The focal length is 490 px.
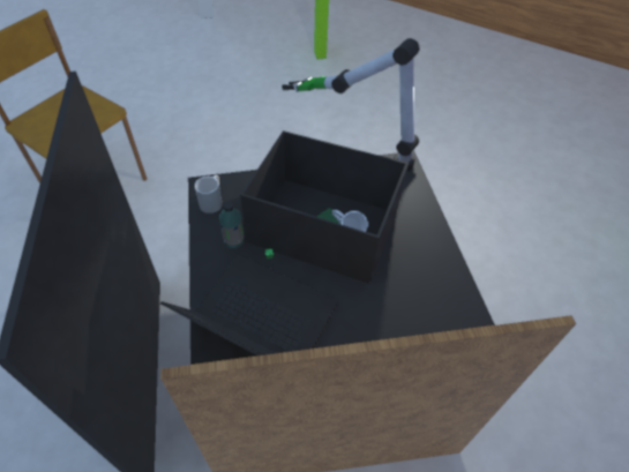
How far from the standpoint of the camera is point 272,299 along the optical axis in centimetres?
139.6

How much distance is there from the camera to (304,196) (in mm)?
1654

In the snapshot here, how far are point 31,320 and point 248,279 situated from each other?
2.090 ft

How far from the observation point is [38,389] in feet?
2.966

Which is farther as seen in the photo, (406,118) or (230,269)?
(406,118)

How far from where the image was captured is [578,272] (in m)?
2.300

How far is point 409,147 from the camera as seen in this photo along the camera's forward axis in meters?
1.647

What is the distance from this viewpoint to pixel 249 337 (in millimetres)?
1321

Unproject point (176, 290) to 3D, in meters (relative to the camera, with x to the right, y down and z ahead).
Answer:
(-0.629, 0.246, 2.174)

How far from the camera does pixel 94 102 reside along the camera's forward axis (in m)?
2.277

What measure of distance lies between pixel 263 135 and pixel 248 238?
145.5cm

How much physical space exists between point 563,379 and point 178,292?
159.3cm

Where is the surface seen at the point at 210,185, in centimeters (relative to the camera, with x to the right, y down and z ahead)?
(-34.9, -17.0, 160.4)

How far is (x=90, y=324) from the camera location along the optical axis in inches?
48.19

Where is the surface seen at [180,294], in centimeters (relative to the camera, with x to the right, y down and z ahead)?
(-60.4, 26.5, 216.0)

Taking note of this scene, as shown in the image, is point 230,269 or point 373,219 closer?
point 230,269

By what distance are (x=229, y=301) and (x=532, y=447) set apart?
4.035ft

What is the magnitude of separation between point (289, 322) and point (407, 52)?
2.740 feet

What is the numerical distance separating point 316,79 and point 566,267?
1451mm

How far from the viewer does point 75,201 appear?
120.7 centimetres
